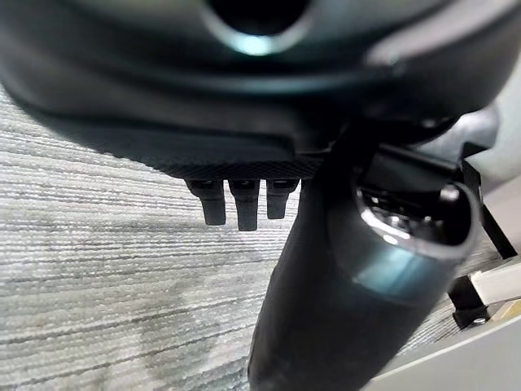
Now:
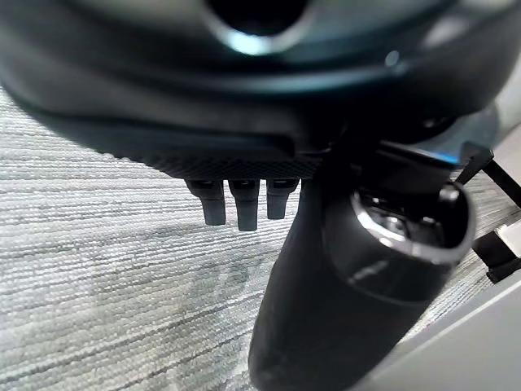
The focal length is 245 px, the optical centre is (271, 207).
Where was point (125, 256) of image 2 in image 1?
[114, 245]
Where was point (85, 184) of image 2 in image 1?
[88, 169]
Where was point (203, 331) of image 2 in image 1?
[174, 329]
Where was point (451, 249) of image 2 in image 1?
on the gripper
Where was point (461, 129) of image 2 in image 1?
on the gripper
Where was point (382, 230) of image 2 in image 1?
on the gripper
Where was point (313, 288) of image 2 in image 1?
on the gripper
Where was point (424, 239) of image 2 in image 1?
on the gripper
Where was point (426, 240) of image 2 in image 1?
on the gripper
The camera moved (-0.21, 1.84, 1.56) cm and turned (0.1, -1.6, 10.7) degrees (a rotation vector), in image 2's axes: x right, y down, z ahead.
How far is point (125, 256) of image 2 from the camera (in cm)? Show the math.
In image 1: (114, 245)
Lens distortion: small
Without the rotation = (114, 245) rotated by (-0.1, 1.6, -10.7) degrees = (133, 272)
Parallax in y = 272 − 256 = 16 px
Pixels from centre = 272 − 207 = 65 px
Depth = (focal length × move down − pixels from centre × move ahead) ÷ parallax = (245 × 1.84 − 65 × 1.56) ÷ 16 = (450.8 − 101.4) ÷ 16 = 349.4 ÷ 16 = 21.8 cm
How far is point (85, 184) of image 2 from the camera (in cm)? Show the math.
In image 1: (88, 169)
Lens distortion: small
Without the rotation = (88, 169) rotated by (-0.1, 1.6, -10.7) degrees = (95, 203)
Parallax in y = 203 − 184 = 19 px
Pixels from centre = 203 − 207 = -4 px
Depth = (focal length × move down − pixels from centre × move ahead) ÷ parallax = (245 × 1.84 − (-4) × 1.56) ÷ 19 = (450.8 − (-6.24)) ÷ 19 = 457.04 ÷ 19 = 24.1 cm
